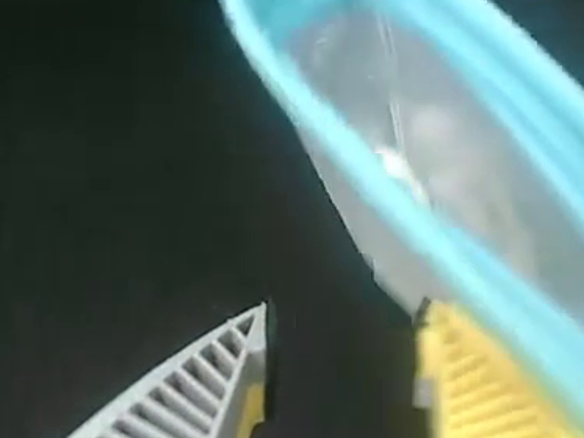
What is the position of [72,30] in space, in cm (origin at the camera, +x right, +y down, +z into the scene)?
(-11.7, -10.1, 39.4)

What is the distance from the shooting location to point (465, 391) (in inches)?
4.14

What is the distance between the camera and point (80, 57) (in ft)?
1.26

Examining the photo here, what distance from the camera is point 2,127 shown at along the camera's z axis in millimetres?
361

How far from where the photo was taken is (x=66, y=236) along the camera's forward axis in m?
0.33

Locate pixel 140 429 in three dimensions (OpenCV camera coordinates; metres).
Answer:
(-0.021, 0.029, 0.102)

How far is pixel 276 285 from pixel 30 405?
0.356ft

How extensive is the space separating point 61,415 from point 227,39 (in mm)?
210

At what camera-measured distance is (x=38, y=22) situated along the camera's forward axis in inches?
15.64

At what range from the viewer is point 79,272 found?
32.0 cm

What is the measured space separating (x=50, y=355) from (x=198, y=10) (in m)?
0.20

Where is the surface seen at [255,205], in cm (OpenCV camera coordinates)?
(-1.7, -0.6, 33.7)

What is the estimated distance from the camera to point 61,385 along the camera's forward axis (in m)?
0.29

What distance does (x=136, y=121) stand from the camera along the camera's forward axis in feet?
1.19

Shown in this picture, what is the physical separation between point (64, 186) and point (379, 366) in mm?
169

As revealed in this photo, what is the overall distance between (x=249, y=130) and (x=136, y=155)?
0.06 m

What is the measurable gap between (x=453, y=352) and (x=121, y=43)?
1.050 feet

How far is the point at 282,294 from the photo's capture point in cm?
31.3
